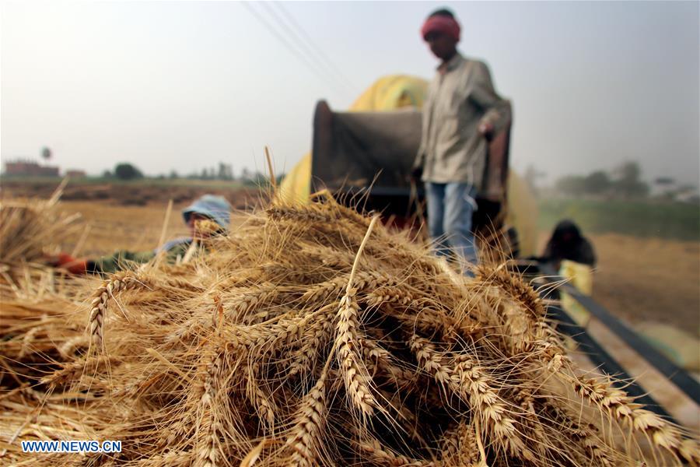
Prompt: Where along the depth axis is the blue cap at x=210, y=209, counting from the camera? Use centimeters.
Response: approx. 221.1 centimeters

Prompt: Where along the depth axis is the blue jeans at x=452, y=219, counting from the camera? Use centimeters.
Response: approx. 279.1 centimeters

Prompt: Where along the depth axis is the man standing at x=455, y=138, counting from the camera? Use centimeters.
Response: approx. 289.7 centimeters

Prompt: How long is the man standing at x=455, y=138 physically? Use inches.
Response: approx. 64.1 inches

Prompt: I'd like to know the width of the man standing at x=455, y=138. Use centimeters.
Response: approx. 47.4 centimeters

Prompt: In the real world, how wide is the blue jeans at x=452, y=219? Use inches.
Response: approx. 12.1 inches

